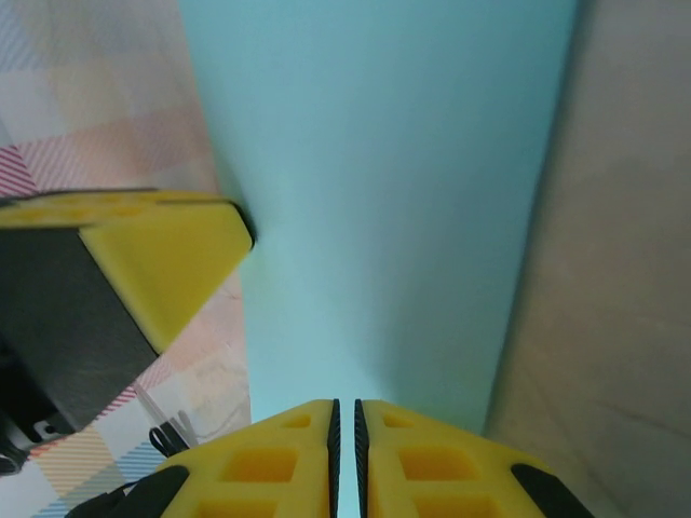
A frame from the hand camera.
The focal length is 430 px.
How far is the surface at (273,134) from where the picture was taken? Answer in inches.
Close to 3.6in.
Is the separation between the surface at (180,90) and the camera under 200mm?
yes
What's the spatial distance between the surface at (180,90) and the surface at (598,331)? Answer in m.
About 0.118m.
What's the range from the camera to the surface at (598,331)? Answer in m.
I'd say 0.058m.
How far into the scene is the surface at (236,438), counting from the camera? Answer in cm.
Roughly 7.1cm.
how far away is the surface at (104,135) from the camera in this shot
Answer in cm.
Close to 20.3cm.
